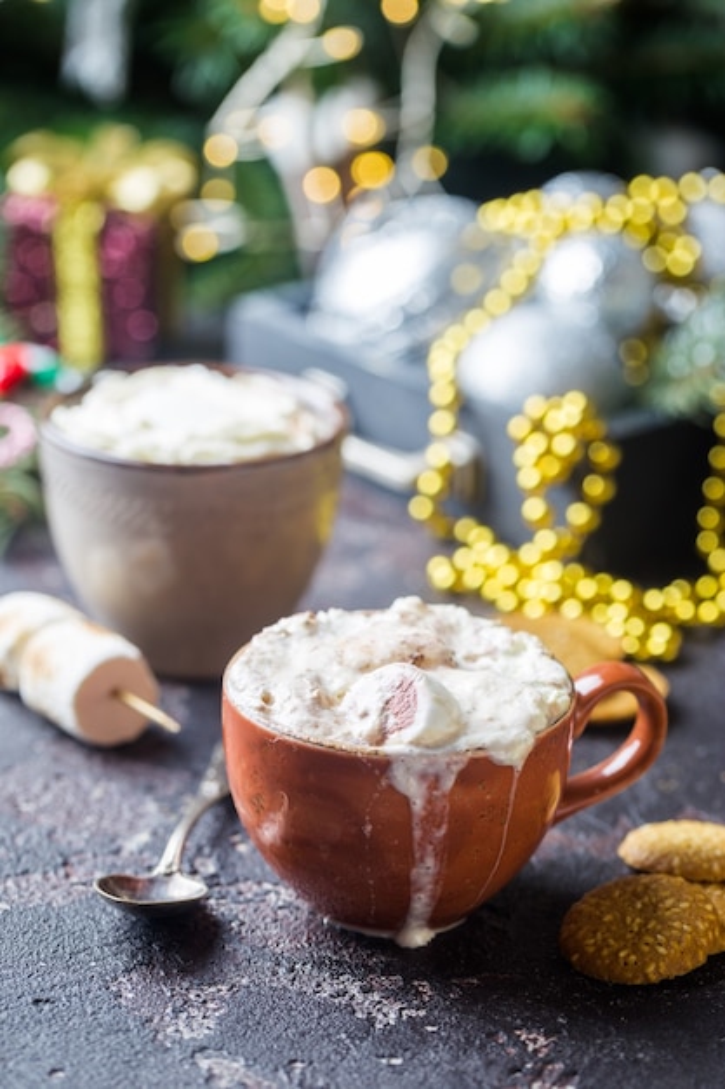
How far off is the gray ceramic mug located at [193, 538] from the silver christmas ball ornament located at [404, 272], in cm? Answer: around 22.1 cm
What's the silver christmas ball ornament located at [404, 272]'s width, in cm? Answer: around 8.1 cm
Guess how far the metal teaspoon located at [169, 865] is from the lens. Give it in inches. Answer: around 24.9 in
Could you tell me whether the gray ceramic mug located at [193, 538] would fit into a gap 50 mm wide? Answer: no
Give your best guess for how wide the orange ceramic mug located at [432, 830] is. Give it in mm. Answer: around 108 mm
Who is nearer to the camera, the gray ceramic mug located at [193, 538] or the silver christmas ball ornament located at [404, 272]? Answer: the gray ceramic mug
